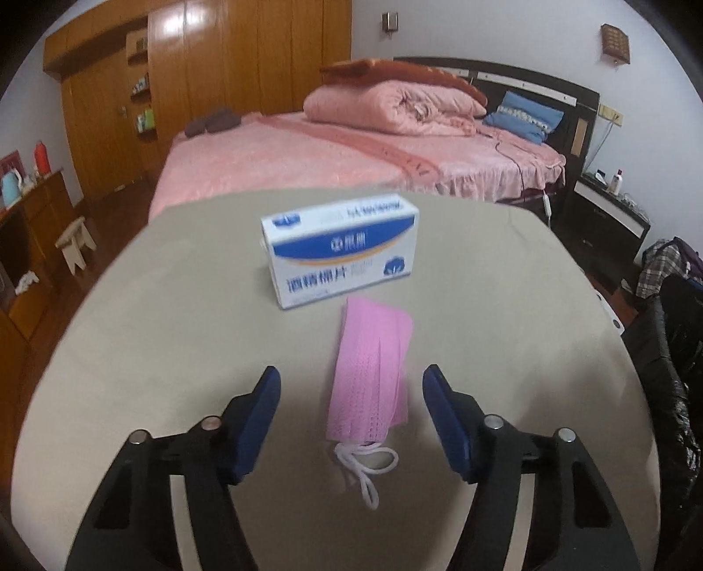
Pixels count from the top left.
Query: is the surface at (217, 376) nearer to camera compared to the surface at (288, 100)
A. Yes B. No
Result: A.
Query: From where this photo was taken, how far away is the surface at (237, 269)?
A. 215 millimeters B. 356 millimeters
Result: A.
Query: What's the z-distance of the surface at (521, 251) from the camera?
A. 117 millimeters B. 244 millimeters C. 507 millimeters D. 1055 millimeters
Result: B.
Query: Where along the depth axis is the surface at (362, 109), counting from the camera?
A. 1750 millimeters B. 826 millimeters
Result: B.
